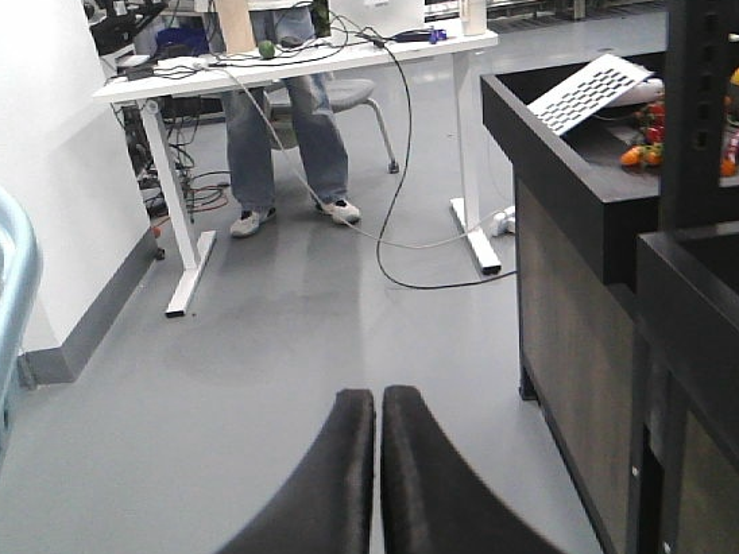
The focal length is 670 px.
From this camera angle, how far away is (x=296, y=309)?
2.173m

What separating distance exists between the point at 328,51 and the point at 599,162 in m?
1.260

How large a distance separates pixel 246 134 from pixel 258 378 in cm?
120.6

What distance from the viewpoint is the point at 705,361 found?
527mm

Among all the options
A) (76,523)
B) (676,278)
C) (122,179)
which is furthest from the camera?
(122,179)

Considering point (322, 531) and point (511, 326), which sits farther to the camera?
point (511, 326)

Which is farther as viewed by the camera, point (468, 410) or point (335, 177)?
point (335, 177)

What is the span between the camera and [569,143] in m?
1.118

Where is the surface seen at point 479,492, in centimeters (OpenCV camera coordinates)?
(1.4, 2.7, 8.4)

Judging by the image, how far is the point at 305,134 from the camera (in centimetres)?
269.8

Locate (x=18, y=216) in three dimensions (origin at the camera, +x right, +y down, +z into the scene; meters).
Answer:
(-0.159, -0.028, 0.304)

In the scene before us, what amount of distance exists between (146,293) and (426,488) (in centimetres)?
248.3

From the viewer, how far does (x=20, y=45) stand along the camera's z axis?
6.222ft

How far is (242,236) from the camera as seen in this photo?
9.109ft

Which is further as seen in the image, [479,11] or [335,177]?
[335,177]

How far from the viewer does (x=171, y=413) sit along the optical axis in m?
1.750

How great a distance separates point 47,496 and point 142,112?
126.0 centimetres

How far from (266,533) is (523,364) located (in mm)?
1555

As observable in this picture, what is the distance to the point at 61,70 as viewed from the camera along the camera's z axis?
2.132 meters

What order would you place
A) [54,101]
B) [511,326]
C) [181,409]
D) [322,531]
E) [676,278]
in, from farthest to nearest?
[54,101], [511,326], [181,409], [676,278], [322,531]

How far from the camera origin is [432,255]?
2.395m

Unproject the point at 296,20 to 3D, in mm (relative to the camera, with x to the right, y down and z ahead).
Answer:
(-280, -977, 2537)

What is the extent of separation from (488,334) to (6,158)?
4.556ft
